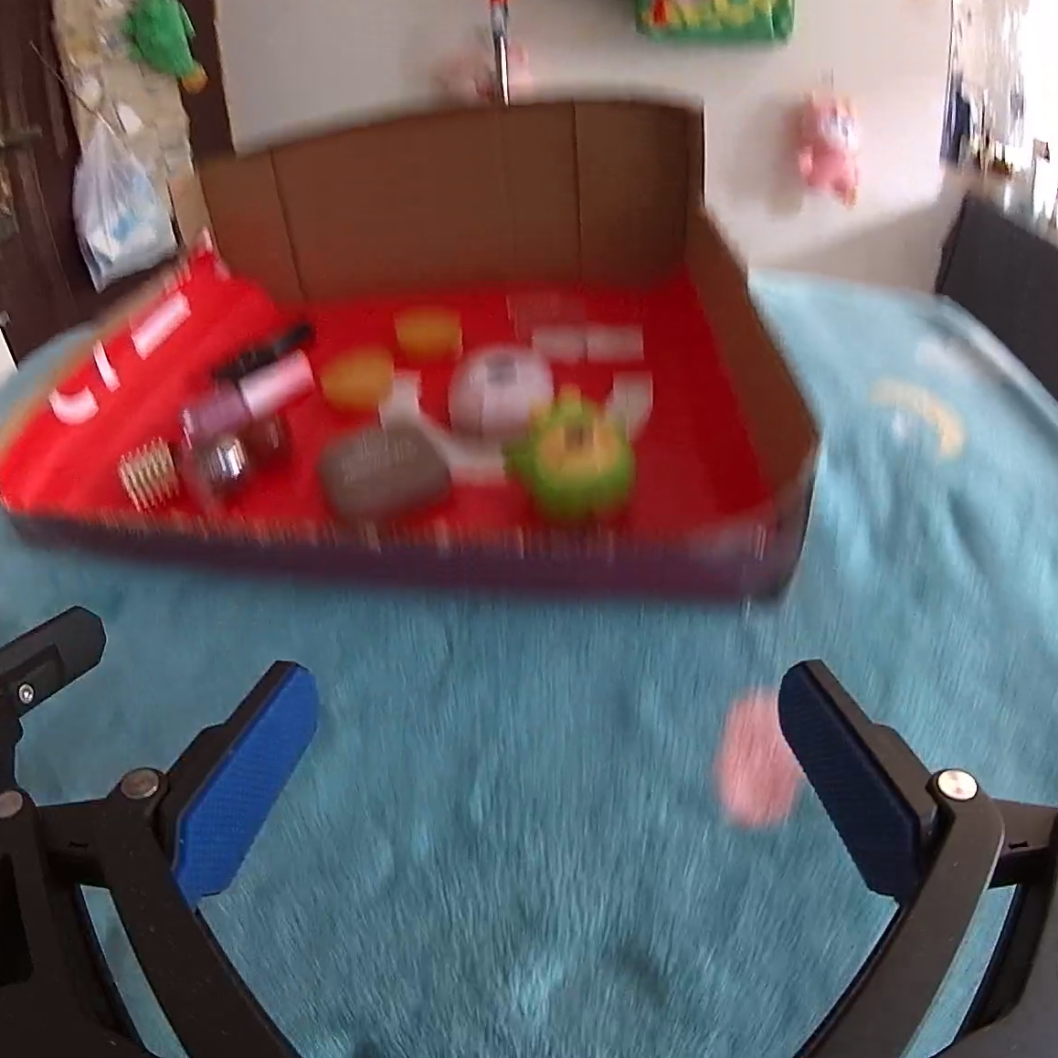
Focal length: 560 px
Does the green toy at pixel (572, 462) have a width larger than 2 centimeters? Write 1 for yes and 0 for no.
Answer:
1
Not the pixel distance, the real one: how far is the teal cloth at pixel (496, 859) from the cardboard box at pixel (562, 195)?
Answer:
roughly 34.3 centimeters
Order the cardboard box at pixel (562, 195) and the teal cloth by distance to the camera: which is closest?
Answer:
Should be the teal cloth.
